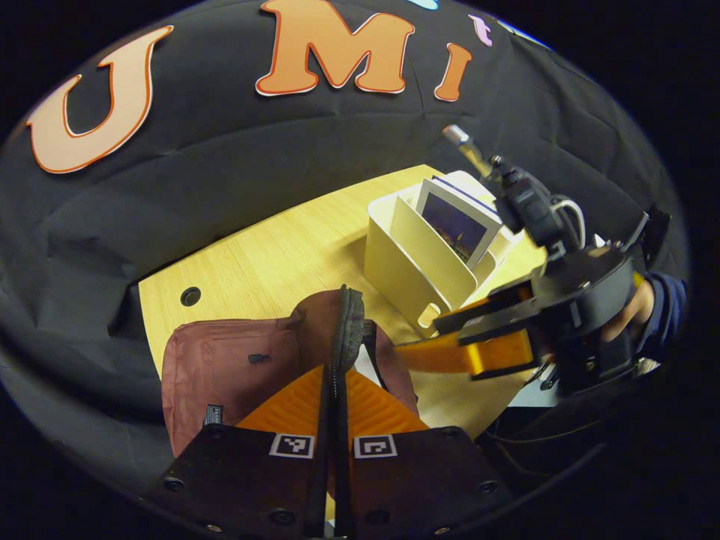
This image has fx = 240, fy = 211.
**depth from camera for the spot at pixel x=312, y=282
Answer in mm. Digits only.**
513

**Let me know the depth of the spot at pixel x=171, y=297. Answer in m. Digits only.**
0.437

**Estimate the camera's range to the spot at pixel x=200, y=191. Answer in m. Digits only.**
0.386

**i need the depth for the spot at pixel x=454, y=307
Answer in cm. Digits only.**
46.5

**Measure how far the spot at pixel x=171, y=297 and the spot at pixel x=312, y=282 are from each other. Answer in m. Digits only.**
0.352

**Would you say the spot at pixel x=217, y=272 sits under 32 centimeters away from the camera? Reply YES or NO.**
NO.

